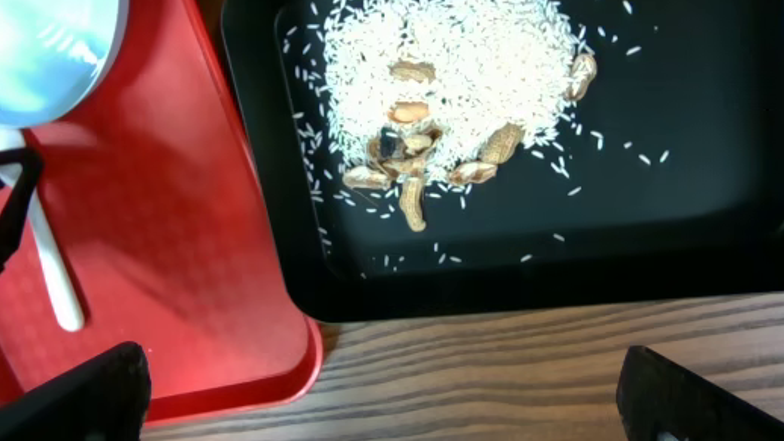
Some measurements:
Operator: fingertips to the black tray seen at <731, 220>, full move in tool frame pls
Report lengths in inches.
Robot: The gripper should go 6.9 inches to the right, 1.8 inches down and 5.7 inches forward.
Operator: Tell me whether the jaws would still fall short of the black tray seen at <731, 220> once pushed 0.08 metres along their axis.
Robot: yes
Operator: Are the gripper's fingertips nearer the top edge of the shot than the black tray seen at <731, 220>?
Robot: No.
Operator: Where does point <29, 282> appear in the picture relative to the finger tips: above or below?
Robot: Point <29, 282> appears above the finger tips in the picture.
